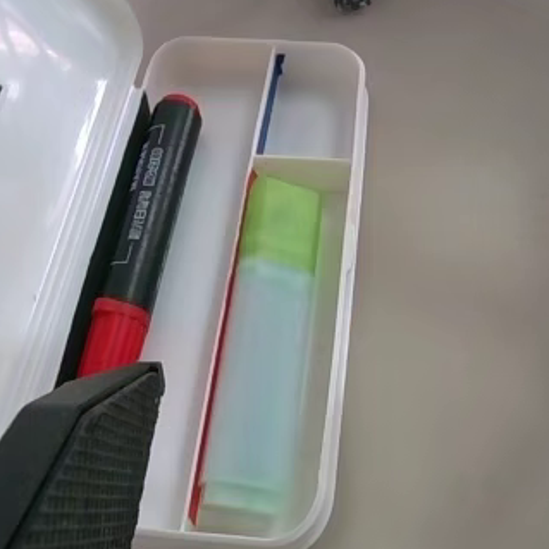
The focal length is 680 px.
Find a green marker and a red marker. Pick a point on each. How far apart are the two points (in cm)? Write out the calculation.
Green marker: pixel (265, 350), depth: about 21.6 cm
Red marker: pixel (140, 238), depth: about 22.6 cm
Difference across the image: about 5.7 cm
Depth difference = 22.6 - 21.6 = 1.0 cm
Distance = sqrt(difference across the image^2 + depth difference^2) = sqrt(5.7^2 + 1.0^2) = 5.8 cm
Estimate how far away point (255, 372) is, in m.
0.213
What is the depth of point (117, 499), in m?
0.083
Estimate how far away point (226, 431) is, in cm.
20.5
